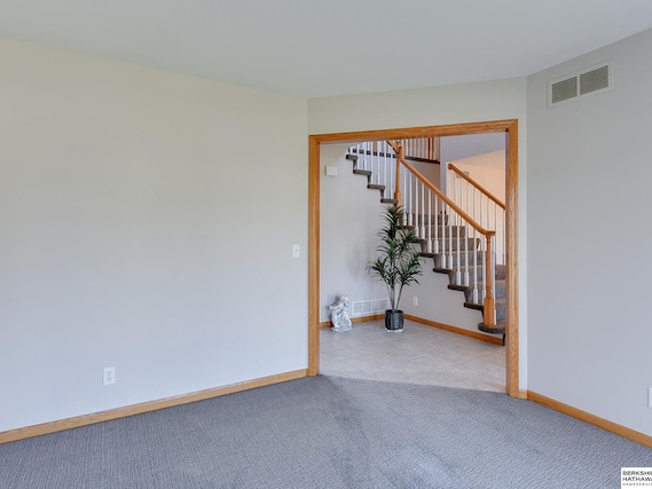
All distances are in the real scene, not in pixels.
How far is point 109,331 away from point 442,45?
115 inches

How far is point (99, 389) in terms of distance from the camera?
270cm

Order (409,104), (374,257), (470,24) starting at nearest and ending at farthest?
(470,24), (409,104), (374,257)

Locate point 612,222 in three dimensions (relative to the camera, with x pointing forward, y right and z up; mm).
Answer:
(2454, 1848, 141)

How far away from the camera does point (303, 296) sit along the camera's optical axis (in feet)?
11.6

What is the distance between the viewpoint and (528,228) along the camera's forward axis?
2979mm

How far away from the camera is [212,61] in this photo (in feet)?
8.98

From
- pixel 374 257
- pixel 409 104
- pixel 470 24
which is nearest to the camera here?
pixel 470 24

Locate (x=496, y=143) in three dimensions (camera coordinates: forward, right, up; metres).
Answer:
(5.46, 2.43, 1.44)

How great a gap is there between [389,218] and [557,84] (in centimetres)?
293

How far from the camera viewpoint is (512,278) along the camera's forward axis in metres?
3.02

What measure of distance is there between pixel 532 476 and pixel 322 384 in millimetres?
1717

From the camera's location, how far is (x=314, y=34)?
2.33 metres

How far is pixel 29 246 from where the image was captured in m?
2.50

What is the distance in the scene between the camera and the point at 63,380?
2587 millimetres

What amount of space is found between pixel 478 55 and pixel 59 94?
2782 millimetres

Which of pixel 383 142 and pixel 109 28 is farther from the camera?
pixel 383 142

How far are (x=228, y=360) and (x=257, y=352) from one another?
0.80 feet

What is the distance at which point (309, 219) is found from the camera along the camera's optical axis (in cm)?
353

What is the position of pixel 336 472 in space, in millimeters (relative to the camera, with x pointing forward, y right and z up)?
(2062, 56, -1210)

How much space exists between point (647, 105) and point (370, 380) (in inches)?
109

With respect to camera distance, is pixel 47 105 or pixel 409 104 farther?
pixel 409 104

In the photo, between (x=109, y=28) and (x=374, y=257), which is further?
(x=374, y=257)
